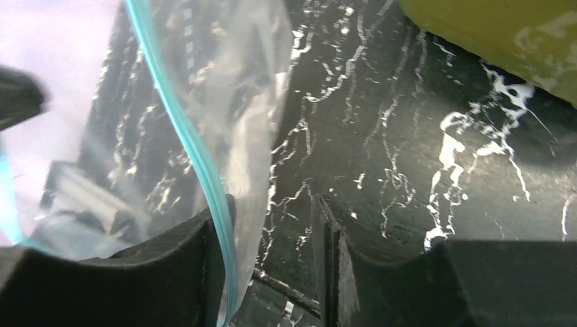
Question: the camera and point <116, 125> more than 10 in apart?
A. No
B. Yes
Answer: B

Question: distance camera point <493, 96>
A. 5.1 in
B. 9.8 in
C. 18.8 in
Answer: B

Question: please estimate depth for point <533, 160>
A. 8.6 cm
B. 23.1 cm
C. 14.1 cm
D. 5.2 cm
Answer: B

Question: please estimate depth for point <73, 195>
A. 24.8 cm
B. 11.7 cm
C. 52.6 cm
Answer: C

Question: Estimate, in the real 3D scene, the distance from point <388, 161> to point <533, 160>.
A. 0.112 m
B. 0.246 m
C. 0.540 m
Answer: A

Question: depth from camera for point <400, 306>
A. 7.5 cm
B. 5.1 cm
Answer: B

